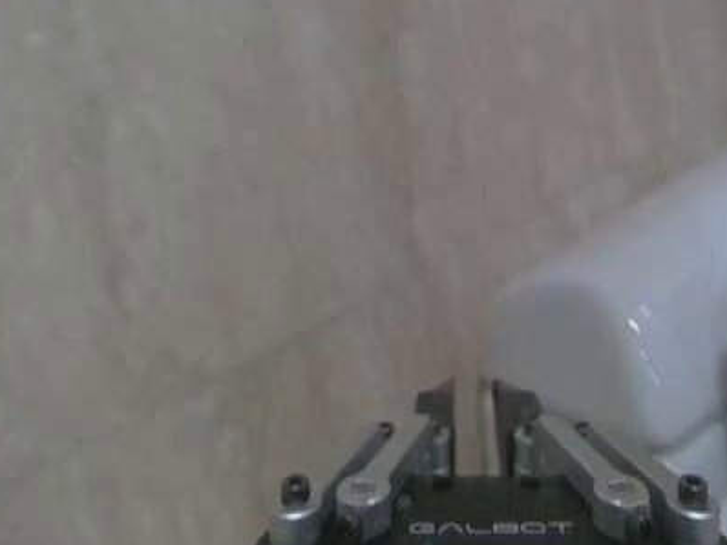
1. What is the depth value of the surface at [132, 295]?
318 mm.
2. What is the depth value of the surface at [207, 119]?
332 mm.
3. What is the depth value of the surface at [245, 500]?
334 mm.
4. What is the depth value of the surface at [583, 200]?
431 mm.
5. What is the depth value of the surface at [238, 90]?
339 mm.
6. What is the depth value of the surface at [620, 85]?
447 mm.
